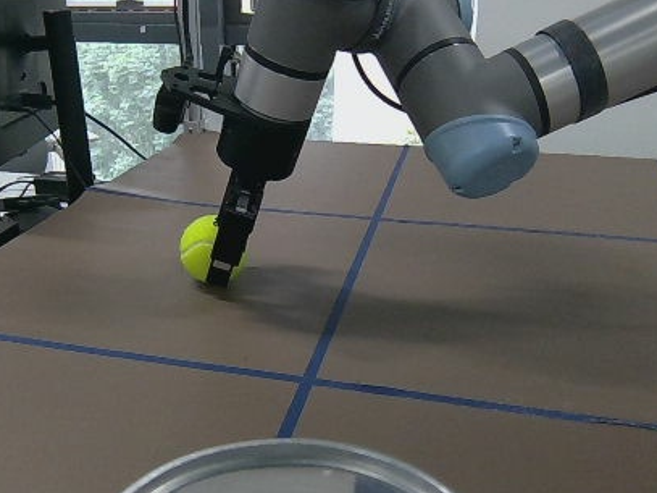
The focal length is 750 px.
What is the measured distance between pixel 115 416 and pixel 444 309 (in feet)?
1.067

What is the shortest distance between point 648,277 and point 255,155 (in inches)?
17.17

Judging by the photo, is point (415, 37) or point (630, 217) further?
point (630, 217)

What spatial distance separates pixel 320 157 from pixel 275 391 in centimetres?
69.3

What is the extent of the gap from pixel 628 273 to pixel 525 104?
0.315 meters

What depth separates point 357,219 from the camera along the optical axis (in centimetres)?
94.2

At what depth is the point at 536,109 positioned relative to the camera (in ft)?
1.894

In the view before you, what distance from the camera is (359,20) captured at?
1.891 feet

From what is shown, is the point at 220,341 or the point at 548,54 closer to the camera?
the point at 548,54

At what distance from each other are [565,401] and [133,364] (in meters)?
0.337

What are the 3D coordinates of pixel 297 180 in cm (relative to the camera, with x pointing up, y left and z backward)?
(9.6, 4.5, -109.4)

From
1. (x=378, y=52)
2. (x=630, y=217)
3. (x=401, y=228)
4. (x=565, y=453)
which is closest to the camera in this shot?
(x=565, y=453)

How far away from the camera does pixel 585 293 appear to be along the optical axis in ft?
2.480

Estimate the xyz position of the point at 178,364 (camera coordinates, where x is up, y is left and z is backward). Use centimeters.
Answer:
(-9.6, 12.3, -60.2)

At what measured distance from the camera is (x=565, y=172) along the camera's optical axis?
1.167 meters

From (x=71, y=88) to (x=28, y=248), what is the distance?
350 millimetres

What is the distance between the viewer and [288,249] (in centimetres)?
84.3

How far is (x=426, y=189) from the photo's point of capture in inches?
41.90

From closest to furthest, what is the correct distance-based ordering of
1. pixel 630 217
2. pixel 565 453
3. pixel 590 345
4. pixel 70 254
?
pixel 565 453 → pixel 590 345 → pixel 70 254 → pixel 630 217

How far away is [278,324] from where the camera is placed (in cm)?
67.1

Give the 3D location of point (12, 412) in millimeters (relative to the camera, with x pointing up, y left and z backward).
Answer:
(-121, 231, -525)

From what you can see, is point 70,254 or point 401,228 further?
point 401,228

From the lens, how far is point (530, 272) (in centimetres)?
79.9
